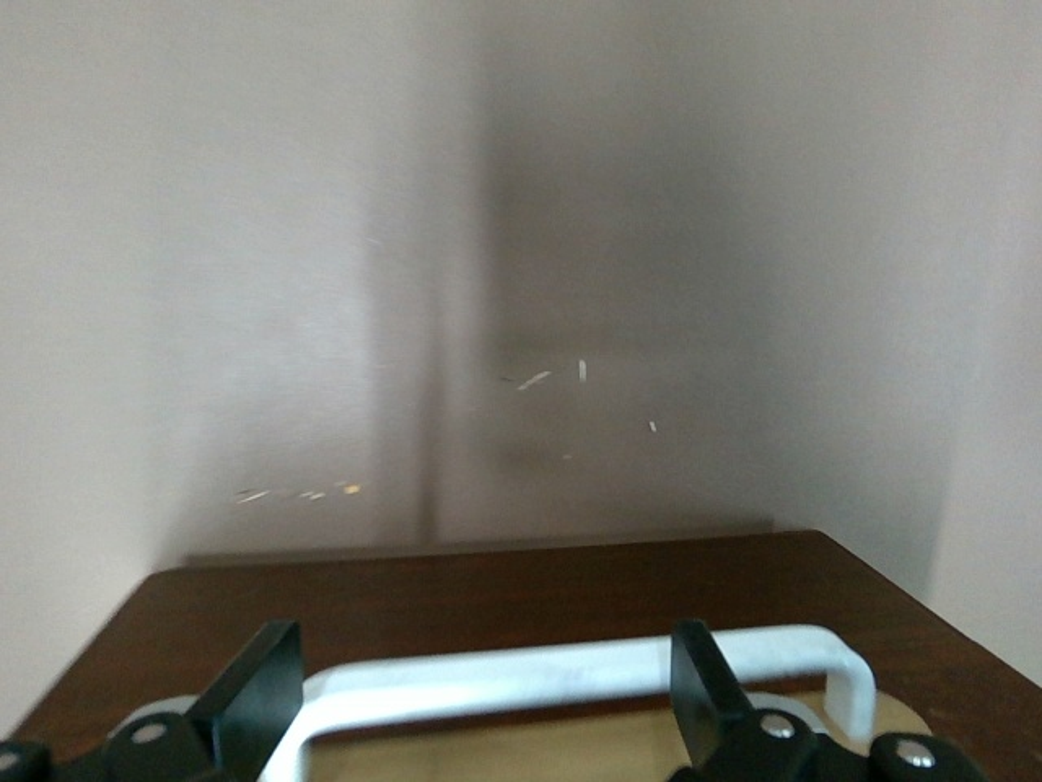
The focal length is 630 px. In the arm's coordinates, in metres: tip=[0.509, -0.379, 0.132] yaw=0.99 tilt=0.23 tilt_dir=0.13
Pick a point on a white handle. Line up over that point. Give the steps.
White handle: at (569, 678)
Spot straight below the gripper: (457, 448)
Gap right in the image: about 0.026 m
Gap up in the image: about -0.028 m
Image right, in the arm's axes = (cos(yaw), sin(yaw)) = (cos(0.99), sin(0.99)) = (0.549, 0.836)
Image up, in the arm's axes = (-sin(yaw), cos(yaw)) = (-0.836, 0.549)
Move = gap right * image right + gap up * image up = 0.026 * (0.549, 0.836) + (-0.028) * (-0.836, 0.549) = (0.038, 0.006) m
New position = tip + move = (0.509, -0.379) + (0.038, 0.006) = (0.547, -0.373) m
Length of the move = sqrt(0.038^2 + 0.006^2) = 0.038 m
Already lined up (within 0.02 m)? 0.038 >= 0.02, so no
